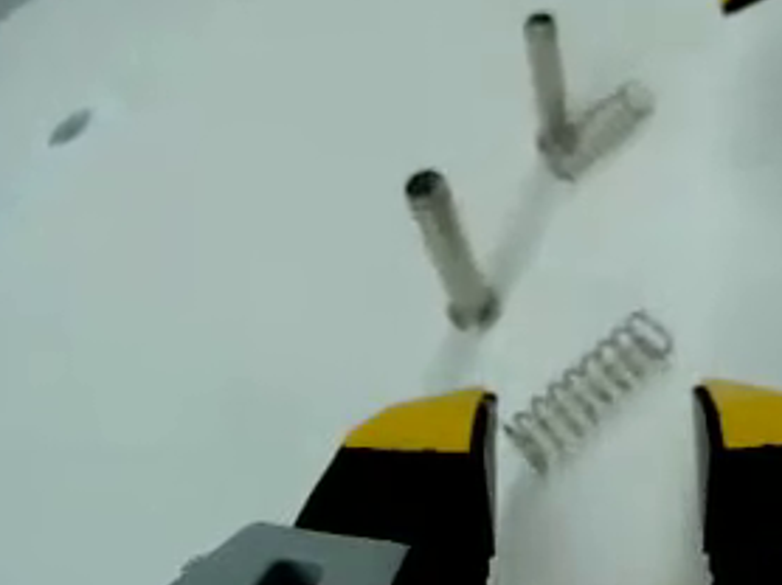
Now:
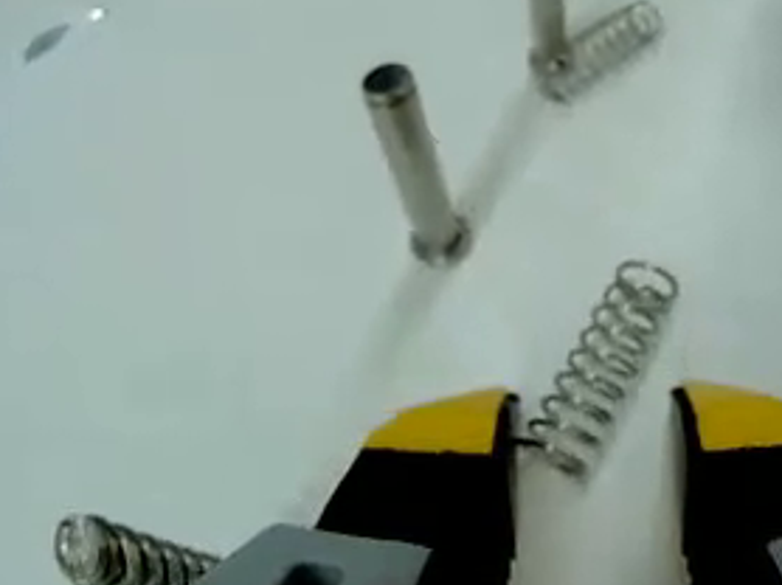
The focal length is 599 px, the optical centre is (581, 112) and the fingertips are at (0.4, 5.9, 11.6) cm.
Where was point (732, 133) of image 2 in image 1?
[722, 194]
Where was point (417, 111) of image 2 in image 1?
[452, 208]
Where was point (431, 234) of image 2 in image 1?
[465, 304]
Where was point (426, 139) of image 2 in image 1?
[460, 230]
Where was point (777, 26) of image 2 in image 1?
[759, 90]
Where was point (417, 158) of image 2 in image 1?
[453, 246]
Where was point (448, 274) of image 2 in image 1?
[482, 335]
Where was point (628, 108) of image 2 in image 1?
[628, 179]
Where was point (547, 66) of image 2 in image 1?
[553, 148]
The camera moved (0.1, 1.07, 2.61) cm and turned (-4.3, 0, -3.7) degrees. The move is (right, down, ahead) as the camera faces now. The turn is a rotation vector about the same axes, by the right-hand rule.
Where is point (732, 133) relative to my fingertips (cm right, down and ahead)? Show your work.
Match in image 1: (722, 194)
Lens distortion: too large to triangulate
Depth by eye ≈ 18.6 cm
Right of the camera = (x − centre x) × depth / focal length = (732 − 581) × 18.6 / 599 = 4.7 cm
Down from the camera = (y − centre y) × depth / focal length = (133 − 112) × 18.6 / 599 = 0.7 cm
From the fingertips = (right, down, depth) − fingertips = (4.7, 0.7, 18.6) − (0.4, 5.9, 11.6) = (4.3, -5.2, 7.0) cm
If I closed now, would that point be between the fingertips? no
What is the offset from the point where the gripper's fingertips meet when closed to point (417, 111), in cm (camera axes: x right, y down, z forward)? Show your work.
Match in image 1: (452, 208)
Lens distortion: too large to triangulate
Depth by eye ≈ 12.5 cm
Right of the camera = (x − centre x) × depth / focal length = (417 − 581) × 12.5 / 599 = -3.4 cm
Down from the camera = (y − centre y) × depth / focal length = (111 − 112) × 12.5 / 599 = 0.0 cm
From the fingertips = (right, down, depth) − fingertips = (-3.4, 0.0, 12.5) − (0.4, 5.9, 11.6) = (-3.8, -5.9, 0.9) cm
If I closed now, would that point be between the fingertips? no
